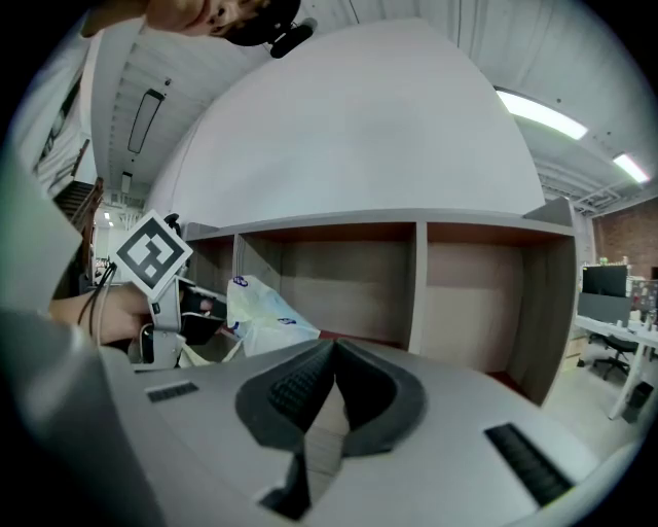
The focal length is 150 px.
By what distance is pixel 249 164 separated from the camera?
468 millimetres

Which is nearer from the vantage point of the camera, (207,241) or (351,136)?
(351,136)

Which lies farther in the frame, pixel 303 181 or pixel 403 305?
pixel 303 181

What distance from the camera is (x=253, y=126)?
49.5cm

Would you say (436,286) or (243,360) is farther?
(436,286)

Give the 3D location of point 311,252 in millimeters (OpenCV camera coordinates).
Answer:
(-47, -22, 357)

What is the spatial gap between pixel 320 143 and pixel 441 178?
314mm

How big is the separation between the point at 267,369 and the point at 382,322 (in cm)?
27.3

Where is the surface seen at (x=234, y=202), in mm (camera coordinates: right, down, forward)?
(-341, -212, 480)

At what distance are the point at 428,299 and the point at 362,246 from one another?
0.164m

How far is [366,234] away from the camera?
24.3 cm

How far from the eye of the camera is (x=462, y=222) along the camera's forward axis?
0.449ft

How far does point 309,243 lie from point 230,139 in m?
0.729

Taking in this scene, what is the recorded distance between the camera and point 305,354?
0.261 ft

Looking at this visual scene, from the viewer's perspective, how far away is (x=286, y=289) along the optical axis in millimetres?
379

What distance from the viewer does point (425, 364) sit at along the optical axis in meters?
0.061

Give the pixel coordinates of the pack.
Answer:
(261, 308)

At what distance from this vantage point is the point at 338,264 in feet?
1.084
